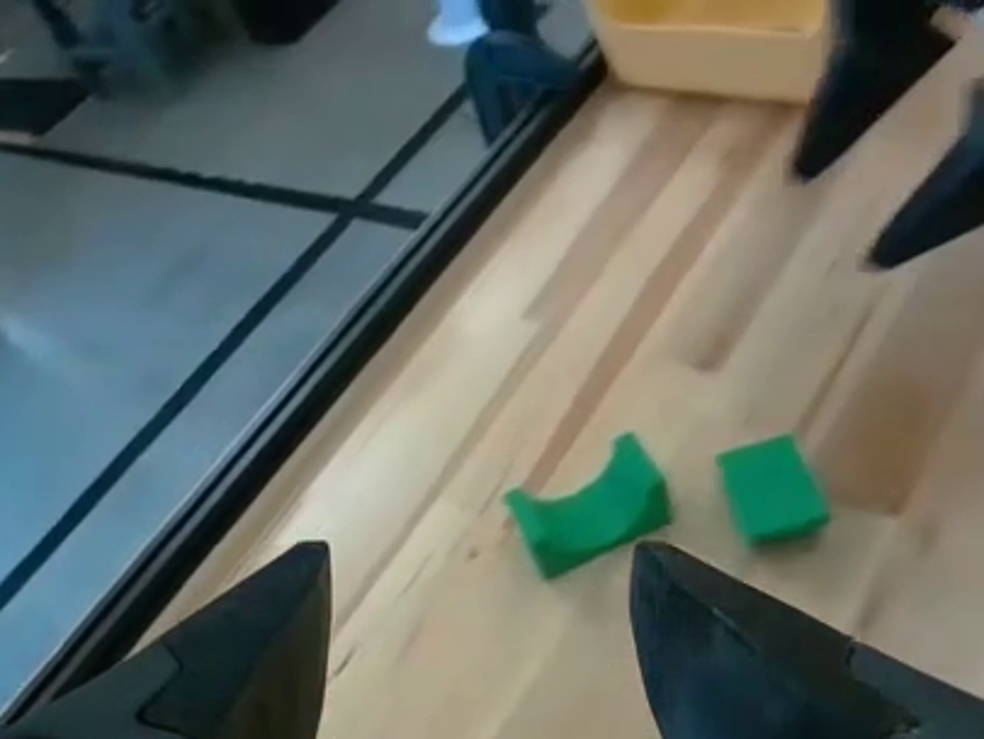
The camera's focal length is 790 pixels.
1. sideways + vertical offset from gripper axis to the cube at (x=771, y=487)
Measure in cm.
12.2 cm right / 6.0 cm down.
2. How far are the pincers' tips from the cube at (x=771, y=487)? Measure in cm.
Roughly 22.2 cm.
